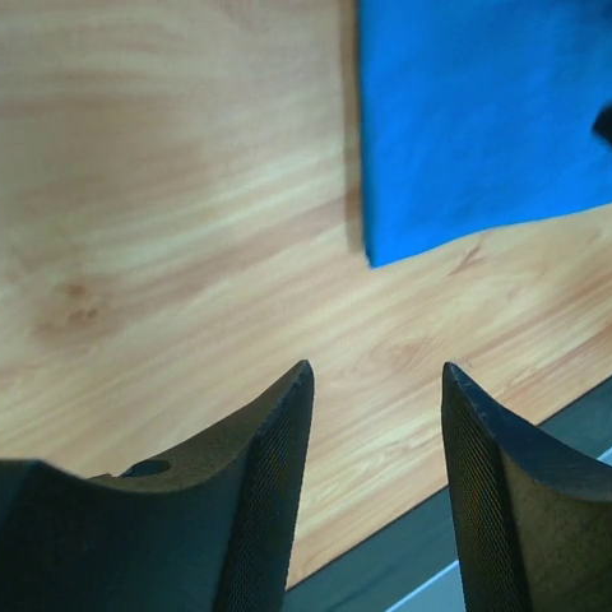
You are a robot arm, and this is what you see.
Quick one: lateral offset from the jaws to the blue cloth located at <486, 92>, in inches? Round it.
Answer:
2 in right
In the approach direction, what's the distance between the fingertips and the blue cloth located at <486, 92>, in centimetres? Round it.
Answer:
Roughly 14 cm
